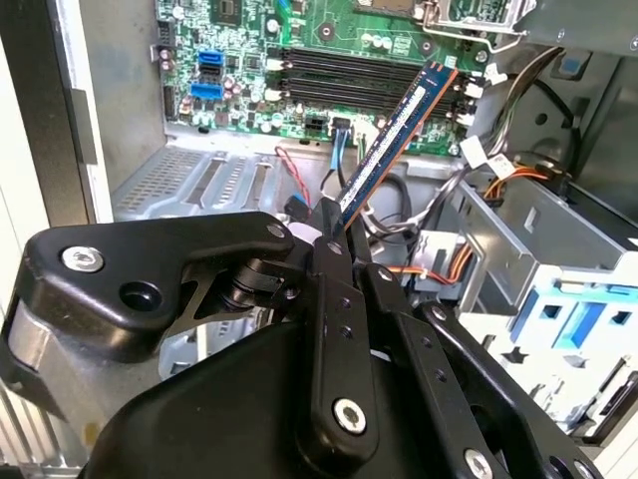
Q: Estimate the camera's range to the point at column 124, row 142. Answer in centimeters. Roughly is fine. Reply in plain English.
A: Maybe 25 cm.
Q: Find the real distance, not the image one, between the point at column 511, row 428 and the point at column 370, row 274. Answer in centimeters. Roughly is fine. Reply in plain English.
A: It's about 5 cm.
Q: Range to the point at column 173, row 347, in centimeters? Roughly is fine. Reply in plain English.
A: That's 29 cm.
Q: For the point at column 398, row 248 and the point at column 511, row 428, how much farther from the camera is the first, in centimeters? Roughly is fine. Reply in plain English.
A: Something like 30 cm.
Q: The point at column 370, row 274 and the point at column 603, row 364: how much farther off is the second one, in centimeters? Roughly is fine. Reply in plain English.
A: The point at column 603, row 364 sits 14 cm further back.
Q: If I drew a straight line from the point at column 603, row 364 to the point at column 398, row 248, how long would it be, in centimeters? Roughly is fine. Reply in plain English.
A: About 18 cm apart.
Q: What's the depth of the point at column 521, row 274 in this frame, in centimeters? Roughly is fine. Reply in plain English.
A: Roughly 23 cm.
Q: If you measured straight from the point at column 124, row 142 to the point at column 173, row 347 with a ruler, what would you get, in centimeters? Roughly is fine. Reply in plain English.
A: approx 15 cm
